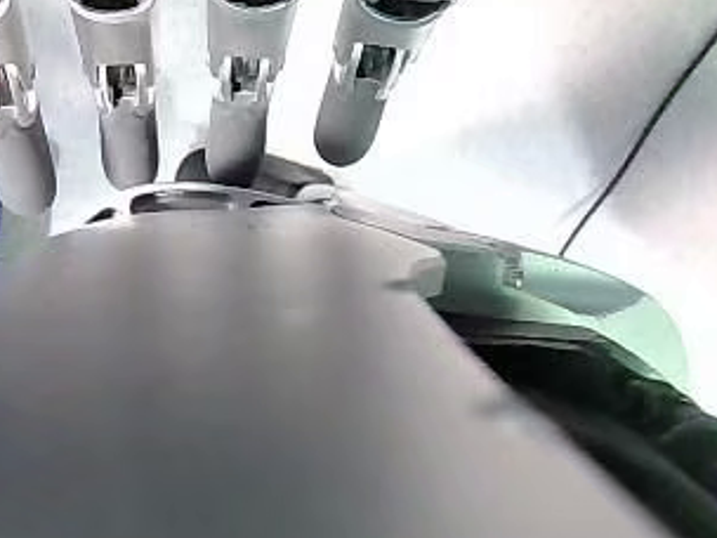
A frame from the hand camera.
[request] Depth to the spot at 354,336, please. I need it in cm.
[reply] ~12 cm.
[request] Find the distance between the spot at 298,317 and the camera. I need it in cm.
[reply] ~12 cm.
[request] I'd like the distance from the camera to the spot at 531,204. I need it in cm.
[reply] ~67 cm.
